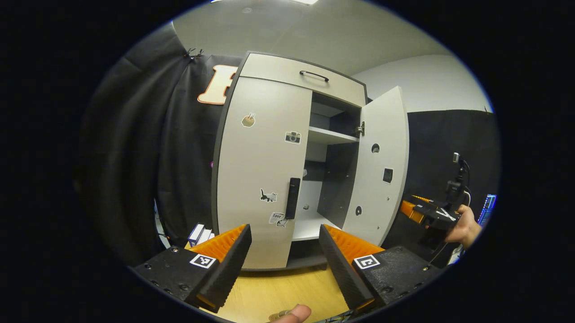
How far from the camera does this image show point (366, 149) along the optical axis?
45.1cm

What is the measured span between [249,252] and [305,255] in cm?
29.8

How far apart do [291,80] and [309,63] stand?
0.499 ft

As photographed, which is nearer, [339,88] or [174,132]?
[339,88]

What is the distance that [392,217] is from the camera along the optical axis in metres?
0.297

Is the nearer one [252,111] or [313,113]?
[252,111]

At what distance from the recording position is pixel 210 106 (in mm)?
632

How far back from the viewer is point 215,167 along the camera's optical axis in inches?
14.16

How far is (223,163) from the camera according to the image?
363 millimetres

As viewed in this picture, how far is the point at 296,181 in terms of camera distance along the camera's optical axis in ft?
1.253

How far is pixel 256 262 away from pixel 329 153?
650 millimetres

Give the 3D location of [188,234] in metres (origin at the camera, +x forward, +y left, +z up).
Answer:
(0.625, 0.608, -0.501)

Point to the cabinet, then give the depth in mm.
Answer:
(296, 157), 408 mm

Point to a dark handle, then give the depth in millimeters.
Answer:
[293,197], 382 millimeters

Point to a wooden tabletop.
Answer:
(279, 291)

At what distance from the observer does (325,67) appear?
0.438 meters

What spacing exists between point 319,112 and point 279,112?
36.8 cm

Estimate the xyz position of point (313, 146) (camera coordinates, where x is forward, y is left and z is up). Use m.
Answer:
(0.714, -0.137, 0.101)

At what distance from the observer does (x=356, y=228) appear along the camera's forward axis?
417 mm
